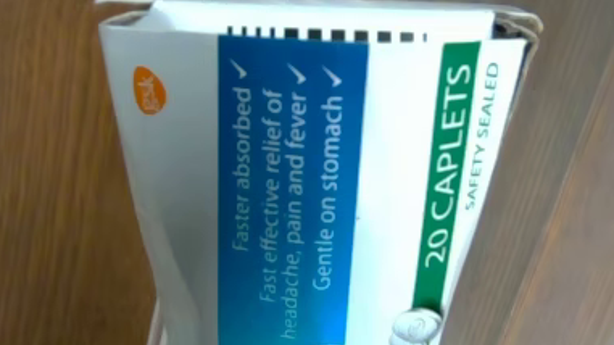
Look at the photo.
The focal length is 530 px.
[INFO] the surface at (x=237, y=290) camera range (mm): 62
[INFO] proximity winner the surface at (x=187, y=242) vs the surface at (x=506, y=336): surface at (x=187, y=242)
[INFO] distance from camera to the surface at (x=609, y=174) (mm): 213
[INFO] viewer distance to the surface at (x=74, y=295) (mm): 262
